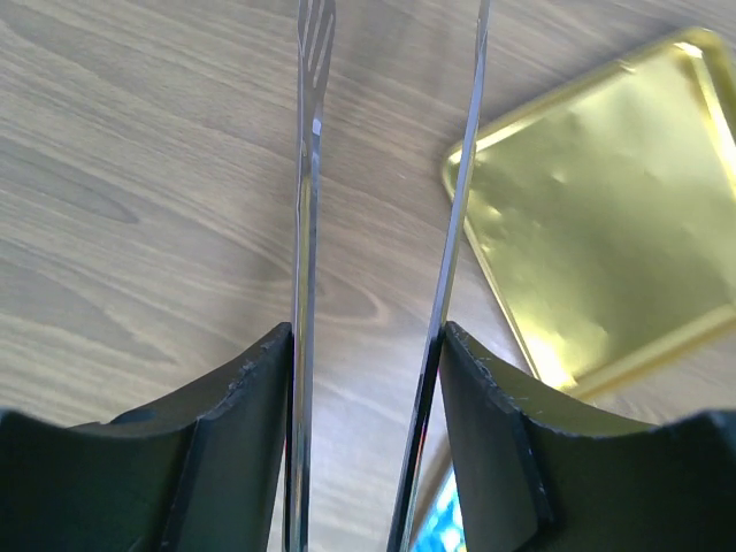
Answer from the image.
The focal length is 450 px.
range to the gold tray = 27.3 centimeters
